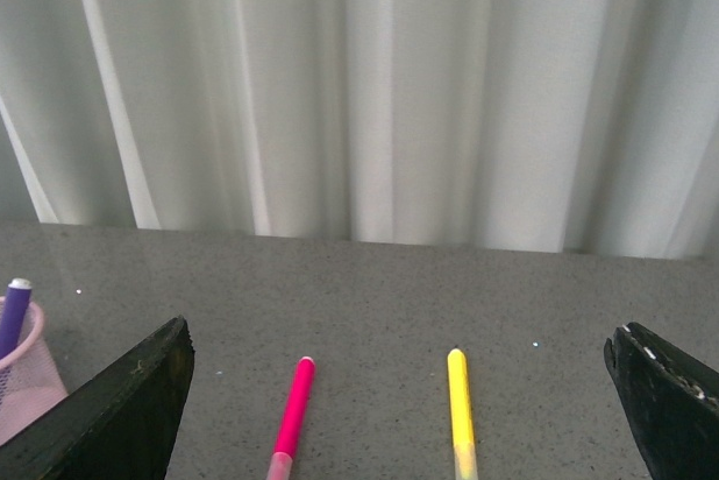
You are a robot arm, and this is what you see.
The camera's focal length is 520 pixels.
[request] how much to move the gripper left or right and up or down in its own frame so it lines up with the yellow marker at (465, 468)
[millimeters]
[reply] right 78 mm; down 289 mm
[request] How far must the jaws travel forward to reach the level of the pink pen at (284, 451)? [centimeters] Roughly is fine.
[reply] 19 cm
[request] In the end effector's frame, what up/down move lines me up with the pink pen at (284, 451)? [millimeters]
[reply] down 284 mm
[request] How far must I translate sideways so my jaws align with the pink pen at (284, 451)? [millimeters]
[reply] left 63 mm
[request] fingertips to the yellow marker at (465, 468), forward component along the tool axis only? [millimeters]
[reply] 175 mm
